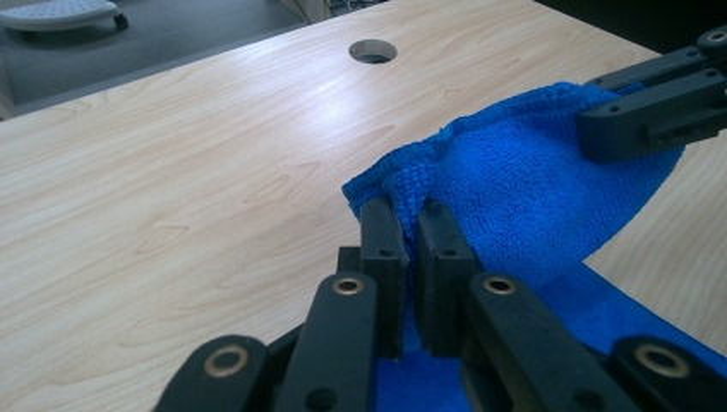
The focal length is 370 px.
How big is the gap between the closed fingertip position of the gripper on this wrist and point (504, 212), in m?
0.034

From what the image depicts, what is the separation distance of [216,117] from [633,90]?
28.0cm

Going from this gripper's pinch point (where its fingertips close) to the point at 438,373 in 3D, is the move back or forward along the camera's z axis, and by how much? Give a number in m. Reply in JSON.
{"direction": "forward", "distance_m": 0.066}

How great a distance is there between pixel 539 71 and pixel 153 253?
0.370 m

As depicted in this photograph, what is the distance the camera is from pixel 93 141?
28.2 cm

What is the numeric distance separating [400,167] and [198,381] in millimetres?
68

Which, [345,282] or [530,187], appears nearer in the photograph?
[345,282]

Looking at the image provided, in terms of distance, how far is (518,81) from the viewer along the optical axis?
0.353 metres

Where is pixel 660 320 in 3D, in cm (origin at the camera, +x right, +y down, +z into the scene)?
(16.3, 6.3, 20.3)

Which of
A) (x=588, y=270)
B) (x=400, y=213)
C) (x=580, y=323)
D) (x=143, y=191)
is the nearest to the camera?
(x=400, y=213)

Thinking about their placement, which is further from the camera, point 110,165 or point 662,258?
point 110,165

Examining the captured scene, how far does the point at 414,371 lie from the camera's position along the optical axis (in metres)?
0.180

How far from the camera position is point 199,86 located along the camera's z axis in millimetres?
332

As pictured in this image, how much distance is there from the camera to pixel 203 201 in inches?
9.80

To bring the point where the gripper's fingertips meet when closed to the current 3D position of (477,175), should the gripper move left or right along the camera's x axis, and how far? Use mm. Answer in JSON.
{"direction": "right", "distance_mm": 24}

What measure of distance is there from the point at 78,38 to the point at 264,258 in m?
1.785

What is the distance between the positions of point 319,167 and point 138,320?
14.6 cm

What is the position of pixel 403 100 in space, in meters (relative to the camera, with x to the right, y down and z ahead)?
(0.035, -0.093, 0.328)

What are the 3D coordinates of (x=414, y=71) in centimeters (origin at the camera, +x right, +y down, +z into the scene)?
(4.8, -13.0, 35.8)

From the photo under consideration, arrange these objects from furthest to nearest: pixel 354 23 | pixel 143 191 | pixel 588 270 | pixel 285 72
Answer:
pixel 354 23
pixel 285 72
pixel 143 191
pixel 588 270

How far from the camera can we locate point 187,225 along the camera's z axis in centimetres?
23.7

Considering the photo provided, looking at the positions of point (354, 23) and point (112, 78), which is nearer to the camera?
point (354, 23)

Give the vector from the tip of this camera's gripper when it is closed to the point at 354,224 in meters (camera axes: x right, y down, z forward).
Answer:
(-0.016, 0.004, 0.127)

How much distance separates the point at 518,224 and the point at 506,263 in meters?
0.013

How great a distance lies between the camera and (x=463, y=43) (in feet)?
1.296

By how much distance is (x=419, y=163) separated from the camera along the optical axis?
3.95 inches

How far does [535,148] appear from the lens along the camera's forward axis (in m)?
0.122
